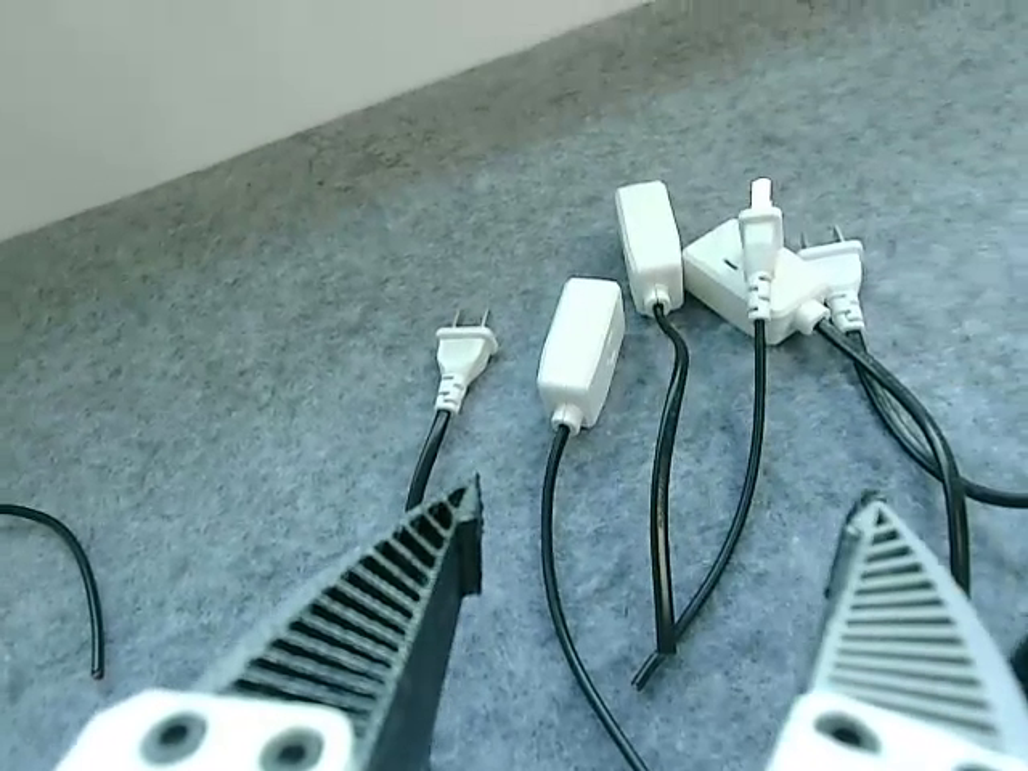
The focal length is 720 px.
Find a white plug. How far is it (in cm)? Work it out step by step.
Pixel: (587, 328)
Endpoints: (560, 424), (600, 280)
Apparent span = √((600 − 560)² + (424 − 280)²) = 149 px
Actual span ≈ 5.5 cm
Depth = focal length × actual span ÷ apparent span = 720 × 5.5 ÷ 149 = 26.6 cm
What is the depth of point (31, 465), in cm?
30.5
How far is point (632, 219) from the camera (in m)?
0.279
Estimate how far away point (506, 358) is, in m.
0.284
